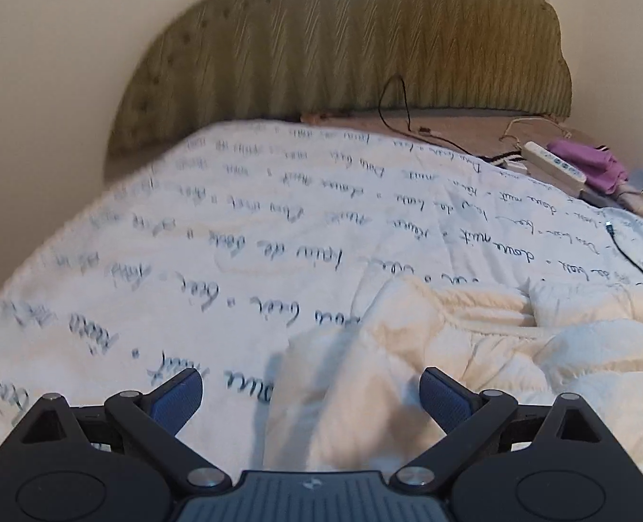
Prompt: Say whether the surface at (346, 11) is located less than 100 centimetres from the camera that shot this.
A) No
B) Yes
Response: B)

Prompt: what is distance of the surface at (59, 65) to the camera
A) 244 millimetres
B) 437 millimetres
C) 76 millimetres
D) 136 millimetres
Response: B)

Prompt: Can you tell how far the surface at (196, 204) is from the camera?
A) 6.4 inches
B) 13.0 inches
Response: B)

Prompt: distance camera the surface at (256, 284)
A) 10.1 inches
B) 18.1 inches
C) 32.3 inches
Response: A)

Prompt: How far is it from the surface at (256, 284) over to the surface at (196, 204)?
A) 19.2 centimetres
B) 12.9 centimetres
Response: B)

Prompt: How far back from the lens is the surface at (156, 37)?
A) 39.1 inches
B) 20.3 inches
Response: B)

